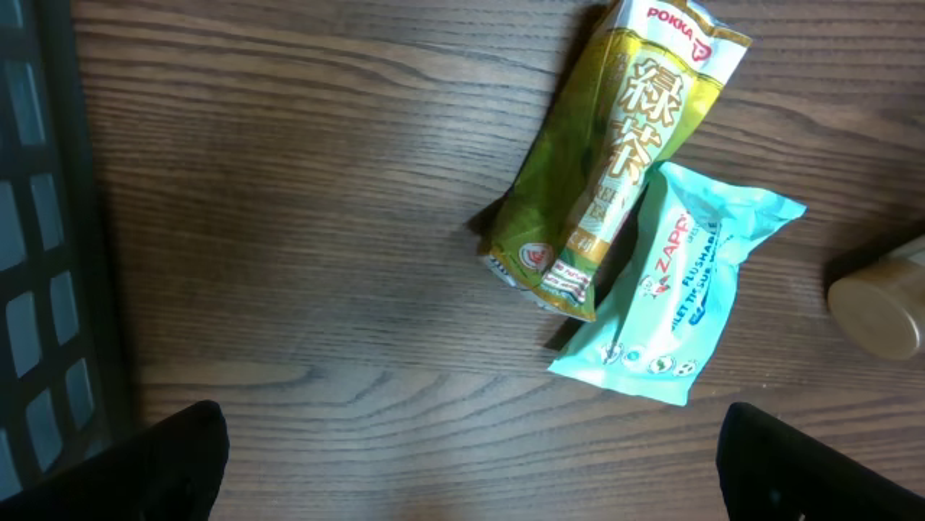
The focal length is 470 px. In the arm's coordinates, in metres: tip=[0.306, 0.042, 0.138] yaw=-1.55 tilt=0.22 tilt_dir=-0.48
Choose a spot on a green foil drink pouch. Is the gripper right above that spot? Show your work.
Green foil drink pouch: at (659, 58)
Going straight down, the gripper lands at: (432, 252)
Error right in the image: about 0.083 m
Error up in the image: about 0.085 m
Image right, in the arm's axes = (cos(yaw), sin(yaw)) = (cos(-1.55), sin(-1.55)) = (0.021, -1.000)
Image up, in the arm's axes = (-sin(yaw), cos(yaw)) = (1.000, 0.021)
Move = error right * image right + error up * image up = 0.083 * (0.021, -1.000) + 0.085 * (1.000, 0.021) = (0.087, -0.081) m
Target = tip + move = (0.306, 0.042) + (0.087, -0.081) = (0.393, -0.039) m
Distance to move = sqrt(0.087^2 + (-0.081)^2) = 0.119 m
Lined up (within 0.02 m)? 0.119 >= 0.02, so no
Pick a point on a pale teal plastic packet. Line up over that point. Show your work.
Pale teal plastic packet: at (638, 353)
Going straight down, the gripper lands at: (432, 252)
Error right in the image: about 0.100 m
Error up in the image: about -0.047 m
Image right, in the arm's axes = (cos(yaw), sin(yaw)) = (cos(-1.55), sin(-1.55)) = (0.021, -1.000)
Image up, in the arm's axes = (-sin(yaw), cos(yaw)) = (1.000, 0.021)
Move = error right * image right + error up * image up = 0.100 * (0.021, -1.000) + (-0.047) * (1.000, 0.021) = (-0.045, -0.101) m
Target = tip + move = (0.306, 0.042) + (-0.045, -0.101) = (0.261, -0.059) m
Distance to move = sqrt((-0.045)^2 + (-0.101)^2) = 0.111 m
Lined up to begin with (within 0.02 m)? 0.111 >= 0.02, so no
